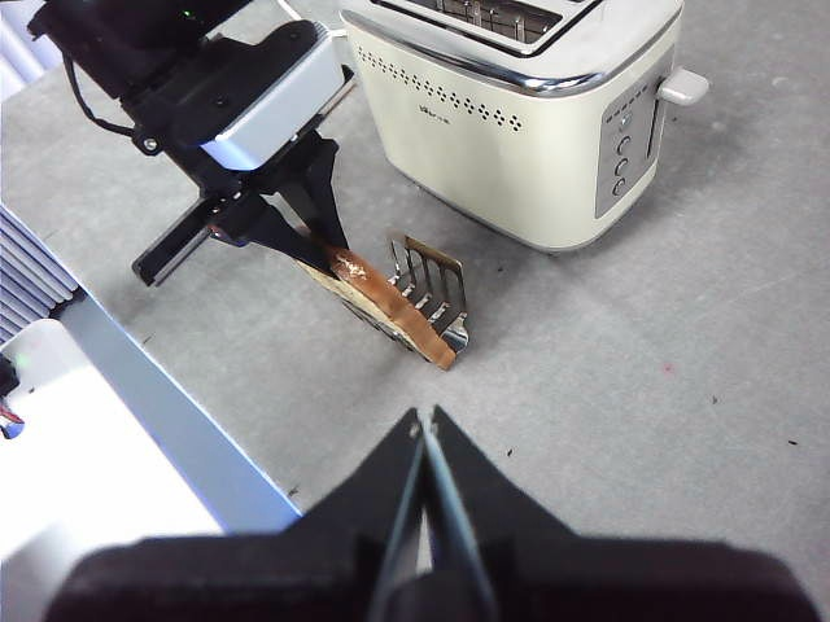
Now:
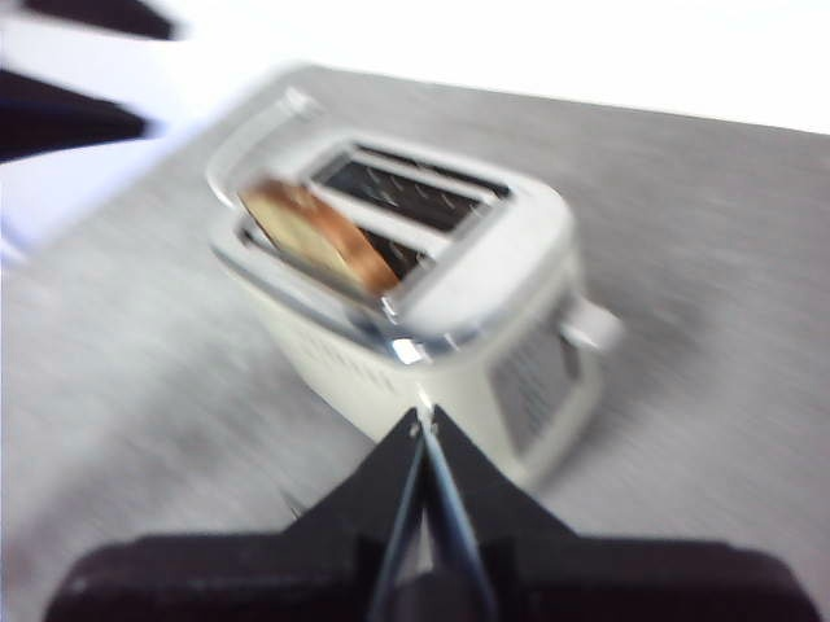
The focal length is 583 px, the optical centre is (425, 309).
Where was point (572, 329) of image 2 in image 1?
[668, 90]
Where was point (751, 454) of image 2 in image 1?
[777, 228]
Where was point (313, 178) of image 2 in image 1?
out of view
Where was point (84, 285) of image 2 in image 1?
hidden
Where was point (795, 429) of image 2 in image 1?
[815, 211]
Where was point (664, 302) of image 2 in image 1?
[716, 114]
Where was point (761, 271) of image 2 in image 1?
[803, 93]
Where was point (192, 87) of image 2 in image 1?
out of view
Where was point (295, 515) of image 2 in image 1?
[386, 265]
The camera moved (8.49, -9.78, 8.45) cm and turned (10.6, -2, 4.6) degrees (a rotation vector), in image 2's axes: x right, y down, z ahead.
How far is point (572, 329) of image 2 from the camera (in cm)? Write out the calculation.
Same point in image 1: (668, 90)
Lens distortion: small
With the camera's turn undone = (668, 90) rotated by (-10.6, 2, -4.6) degrees = (665, 186)
Parallax in y = 186 - 329 = -143 px
Pixels from centre = 186 - 309 = -123 px
Depth = (focal length * move down - pixels from centre * move ahead) / parallax = (583 * (-9.78) - (-123) * 8.45) / (-143) = (-5701.74 - (-1039.35)) / (-143) = -4662.39 / (-143) = 32.6 cm
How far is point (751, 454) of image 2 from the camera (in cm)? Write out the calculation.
Same point in image 1: (777, 228)
Lens distortion: small
With the camera's turn undone = (777, 228) rotated by (-10.6, 2, -4.6) degrees = (797, 307)
Parallax in y = 307 - 454 = -147 px
Pixels from centre = 307 - 309 = -2 px
Depth = (focal length * move down - pixels from centre * move ahead) / parallax = (583 * (-9.78) - (-2) * 8.45) / (-147) = (-5701.74 - (-16.9)) / (-147) = -5684.84 / (-147) = 38.7 cm
